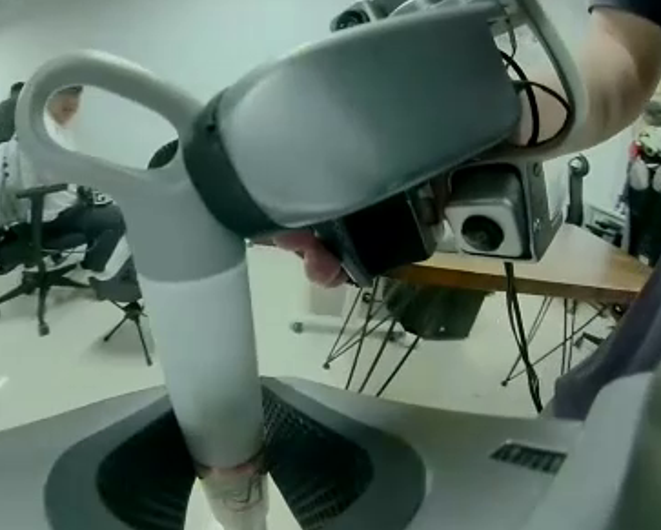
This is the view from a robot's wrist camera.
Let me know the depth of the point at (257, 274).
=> 1874 millimeters
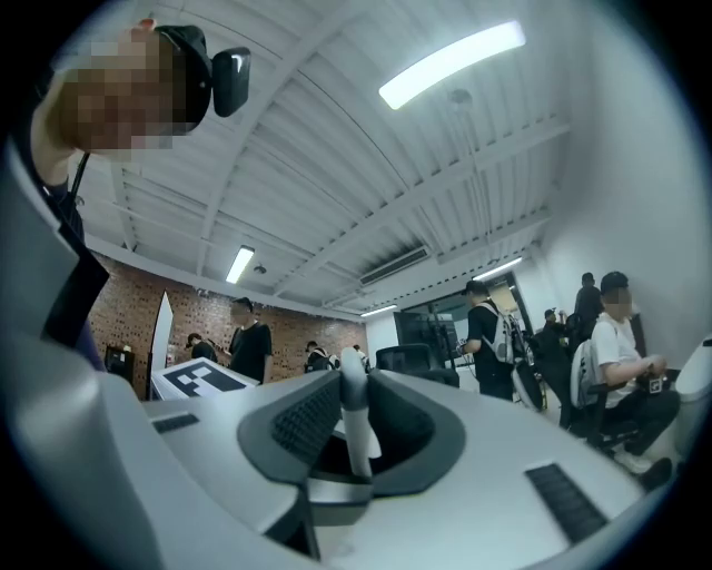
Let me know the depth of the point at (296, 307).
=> 4182 millimeters
